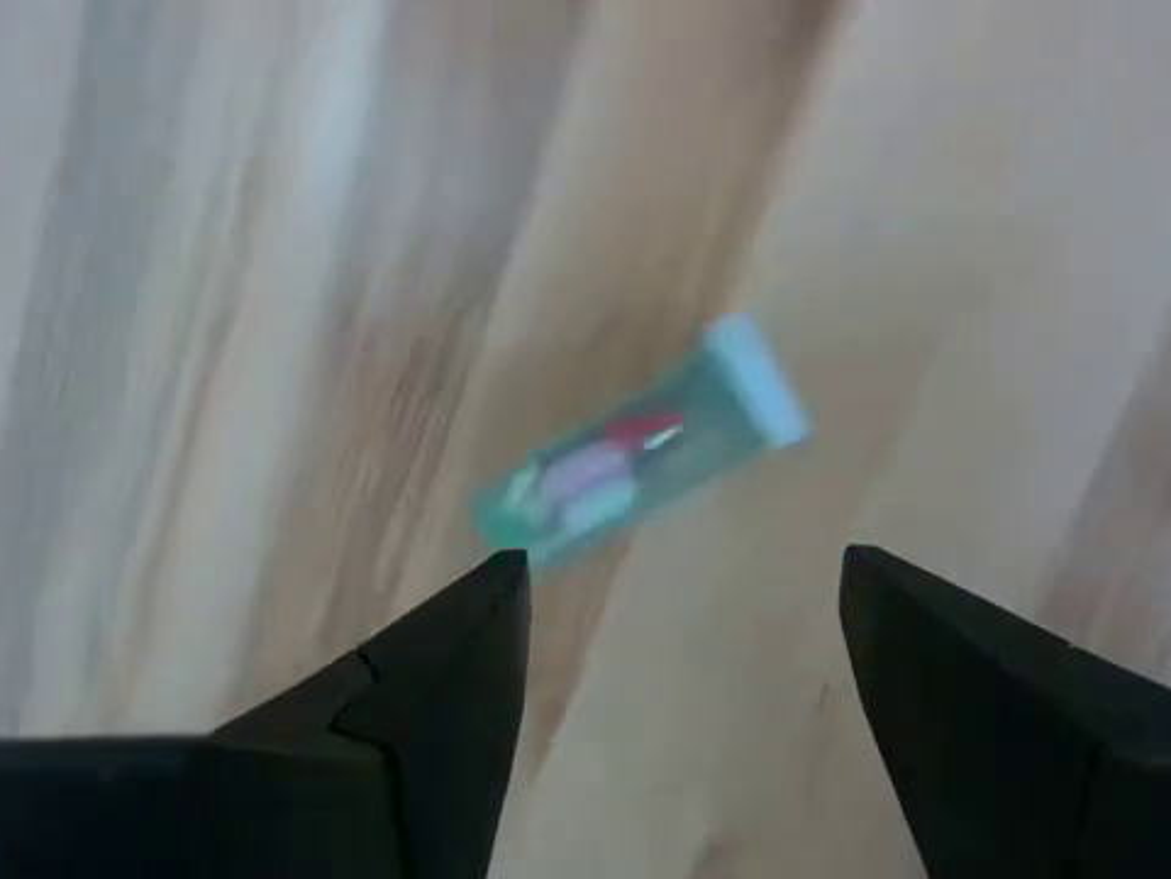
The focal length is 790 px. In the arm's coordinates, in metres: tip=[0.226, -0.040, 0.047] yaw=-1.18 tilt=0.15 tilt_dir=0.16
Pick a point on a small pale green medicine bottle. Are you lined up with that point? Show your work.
Small pale green medicine bottle: pixel (630, 465)
Where the gripper would land: (651, 481)
Error right in the image ≈ -0.004 m
Error up in the image ≈ 0.004 m
Image right, in the arm's axes = (cos(yaw), sin(yaw)) = (cos(-1.18), sin(-1.18)) = (0.381, -0.925)
Image up, in the arm's axes = (-sin(yaw), cos(yaw)) = (0.925, 0.381)
Move = error right × image right + error up × image up = -0.004 × (0.381, -0.925) + 0.004 × (0.925, 0.381) = (0.002, 0.005) m
New position = tip + move = (0.226, -0.040) + (0.002, 0.005) = (0.228, -0.035) m
Distance to move = √(0.002² + 0.005²) = 0.005 m
Lined up (within 0.02 m)? 0.005 < 0.02, so yes
